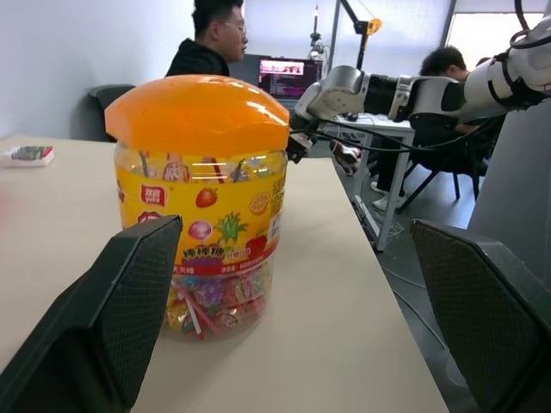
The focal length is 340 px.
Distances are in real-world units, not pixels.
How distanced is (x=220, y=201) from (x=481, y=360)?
17.1 centimetres

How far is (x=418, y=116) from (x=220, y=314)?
0.329 m

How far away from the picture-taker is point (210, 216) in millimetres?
219

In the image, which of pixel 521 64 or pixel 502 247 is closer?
pixel 502 247

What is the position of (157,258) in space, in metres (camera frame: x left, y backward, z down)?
(0.028, -0.081, 0.012)

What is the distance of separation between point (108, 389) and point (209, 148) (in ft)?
0.520

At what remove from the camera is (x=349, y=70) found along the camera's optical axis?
1.404 ft

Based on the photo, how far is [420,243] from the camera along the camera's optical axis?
9.7 cm

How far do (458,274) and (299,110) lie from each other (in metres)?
0.436

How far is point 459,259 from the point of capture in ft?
0.252

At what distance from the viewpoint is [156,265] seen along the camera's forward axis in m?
0.081

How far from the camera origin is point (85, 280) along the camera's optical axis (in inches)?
2.46

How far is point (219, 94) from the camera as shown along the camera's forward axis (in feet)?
0.716

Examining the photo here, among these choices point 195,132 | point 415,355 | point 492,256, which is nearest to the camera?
point 492,256

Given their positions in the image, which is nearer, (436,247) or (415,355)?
(436,247)

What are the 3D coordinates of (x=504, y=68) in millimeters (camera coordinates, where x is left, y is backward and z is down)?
(-237, -346, -144)

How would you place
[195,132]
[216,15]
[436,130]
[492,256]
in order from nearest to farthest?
[492,256] < [195,132] < [436,130] < [216,15]

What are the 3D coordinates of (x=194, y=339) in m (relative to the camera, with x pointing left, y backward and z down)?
(0.068, -0.284, 0.111)

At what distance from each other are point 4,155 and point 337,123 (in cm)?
61.3

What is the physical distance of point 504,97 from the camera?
0.354 meters

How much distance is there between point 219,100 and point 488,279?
0.611ft

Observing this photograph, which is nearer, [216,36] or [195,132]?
[195,132]

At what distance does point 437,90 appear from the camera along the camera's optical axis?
0.401 m
